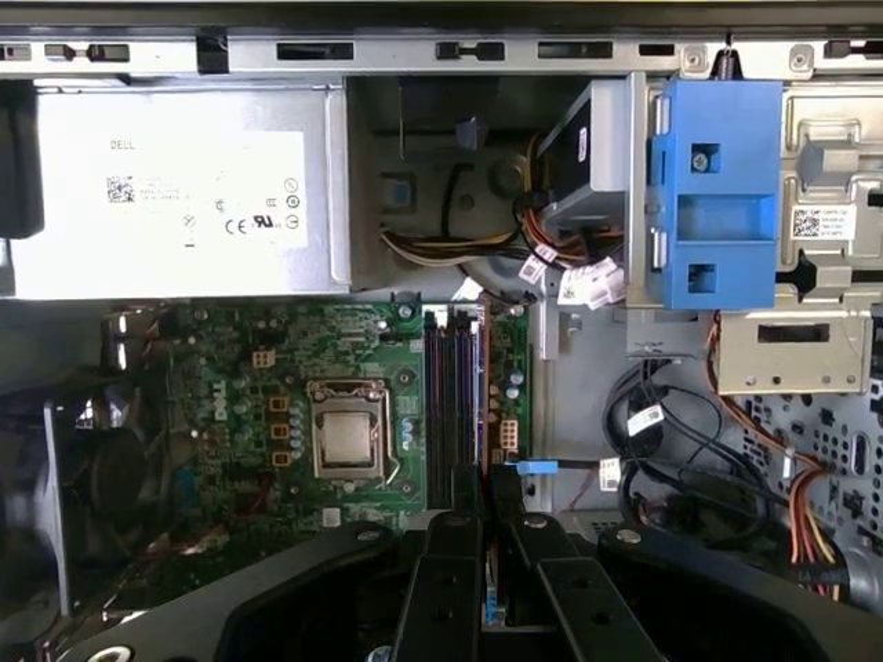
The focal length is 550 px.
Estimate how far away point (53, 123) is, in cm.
20.1
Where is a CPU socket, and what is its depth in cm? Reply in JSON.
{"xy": [348, 407], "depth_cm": 35.4}
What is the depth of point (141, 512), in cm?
28.1
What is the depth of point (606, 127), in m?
0.203
